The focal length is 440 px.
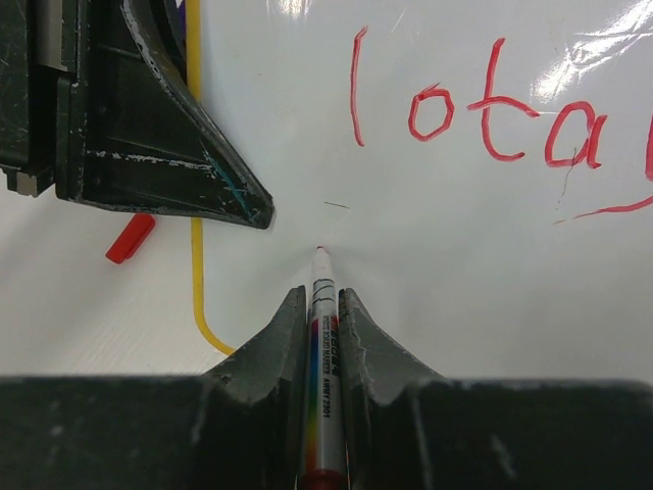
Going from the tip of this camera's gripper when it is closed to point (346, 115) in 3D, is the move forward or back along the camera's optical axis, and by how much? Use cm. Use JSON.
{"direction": "forward", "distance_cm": 3.2}

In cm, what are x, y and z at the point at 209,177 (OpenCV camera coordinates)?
(-5.1, -3.0, 19.2)

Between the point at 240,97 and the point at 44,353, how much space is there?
21.6 centimetres

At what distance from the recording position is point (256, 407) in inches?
1.98

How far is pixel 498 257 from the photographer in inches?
7.57

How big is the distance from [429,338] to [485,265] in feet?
0.16

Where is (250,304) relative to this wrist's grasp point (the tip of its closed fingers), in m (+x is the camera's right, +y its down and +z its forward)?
(-0.040, 0.015, 0.091)

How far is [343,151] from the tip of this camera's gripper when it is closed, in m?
0.07

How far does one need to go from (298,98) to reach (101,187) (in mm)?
91

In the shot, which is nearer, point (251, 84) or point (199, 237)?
point (251, 84)

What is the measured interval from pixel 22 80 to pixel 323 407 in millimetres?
146

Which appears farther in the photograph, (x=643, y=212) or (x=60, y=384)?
(x=643, y=212)

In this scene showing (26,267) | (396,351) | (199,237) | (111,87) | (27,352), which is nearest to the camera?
(396,351)

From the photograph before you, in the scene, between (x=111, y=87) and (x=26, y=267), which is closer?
(x=111, y=87)

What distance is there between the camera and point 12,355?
0.920 ft

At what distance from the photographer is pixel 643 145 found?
0.522 ft

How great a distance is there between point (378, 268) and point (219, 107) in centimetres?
10.3

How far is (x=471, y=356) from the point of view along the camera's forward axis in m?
0.22

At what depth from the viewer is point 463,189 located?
0.600 ft

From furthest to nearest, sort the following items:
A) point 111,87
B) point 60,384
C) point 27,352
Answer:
point 27,352 → point 111,87 → point 60,384

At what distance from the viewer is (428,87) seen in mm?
169

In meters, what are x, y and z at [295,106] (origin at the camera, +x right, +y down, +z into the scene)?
(-0.013, -0.058, 0.186)

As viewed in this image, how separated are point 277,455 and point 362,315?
0.170 ft

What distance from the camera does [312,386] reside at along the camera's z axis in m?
0.10

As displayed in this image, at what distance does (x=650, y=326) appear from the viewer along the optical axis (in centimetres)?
18.8

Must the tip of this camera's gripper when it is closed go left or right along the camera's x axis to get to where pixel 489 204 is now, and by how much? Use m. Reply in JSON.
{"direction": "right", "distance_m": 0.069}

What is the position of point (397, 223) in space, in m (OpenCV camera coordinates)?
(0.032, -0.010, 0.197)
